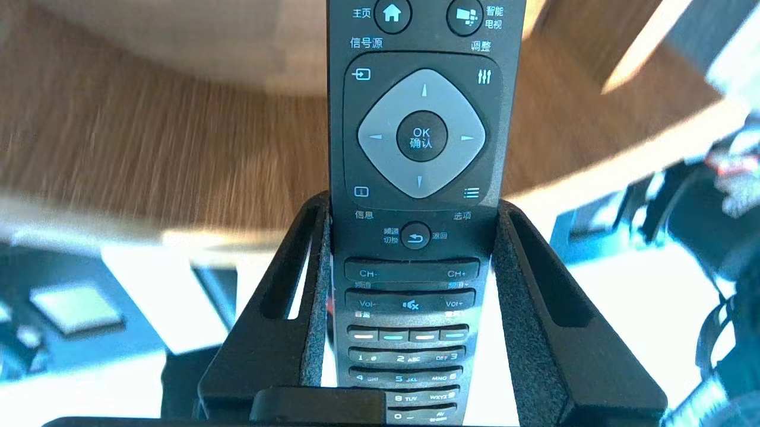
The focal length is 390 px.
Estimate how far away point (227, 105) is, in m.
0.206
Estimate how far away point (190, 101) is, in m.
0.196
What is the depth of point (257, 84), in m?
0.219
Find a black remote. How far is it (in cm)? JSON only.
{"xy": [426, 52], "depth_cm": 9.5}
